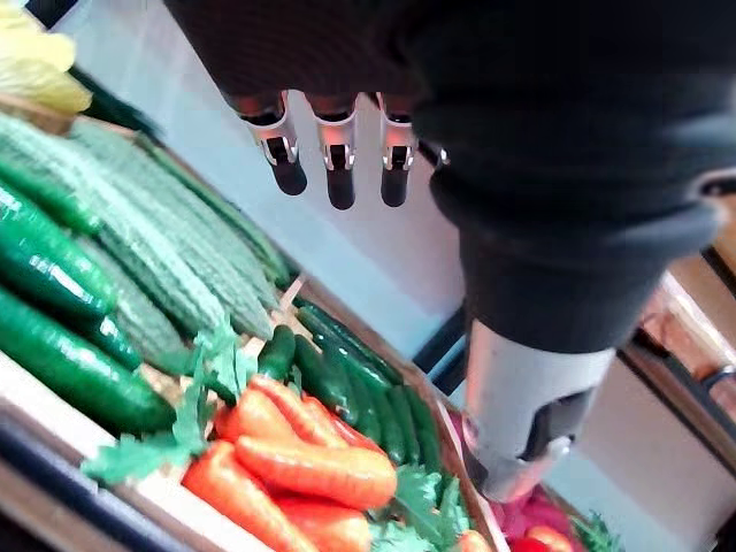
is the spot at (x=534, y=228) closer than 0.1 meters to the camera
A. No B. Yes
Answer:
B. Yes
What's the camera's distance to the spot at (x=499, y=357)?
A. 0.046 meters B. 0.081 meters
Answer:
B. 0.081 meters
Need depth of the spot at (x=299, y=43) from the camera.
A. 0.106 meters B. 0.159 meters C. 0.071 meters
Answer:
C. 0.071 meters
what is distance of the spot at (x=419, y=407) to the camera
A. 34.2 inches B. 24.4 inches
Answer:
B. 24.4 inches
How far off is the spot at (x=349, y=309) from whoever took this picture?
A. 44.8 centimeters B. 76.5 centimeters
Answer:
B. 76.5 centimeters
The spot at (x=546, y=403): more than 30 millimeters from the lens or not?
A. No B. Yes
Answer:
B. Yes
